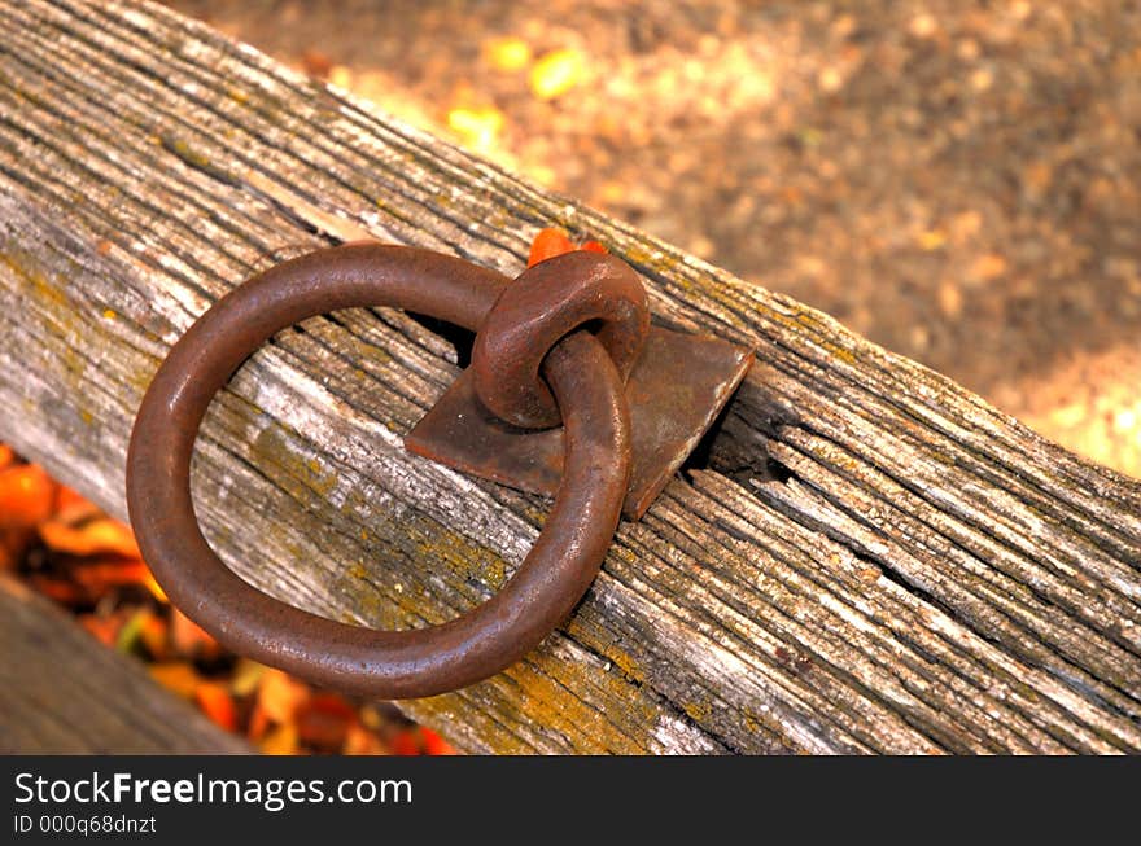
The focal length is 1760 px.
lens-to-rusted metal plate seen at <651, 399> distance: 39.1 centimetres
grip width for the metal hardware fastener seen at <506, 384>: 9.4 centimetres
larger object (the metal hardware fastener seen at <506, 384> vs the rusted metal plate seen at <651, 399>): the metal hardware fastener
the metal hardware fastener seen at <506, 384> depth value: 37.1 centimetres
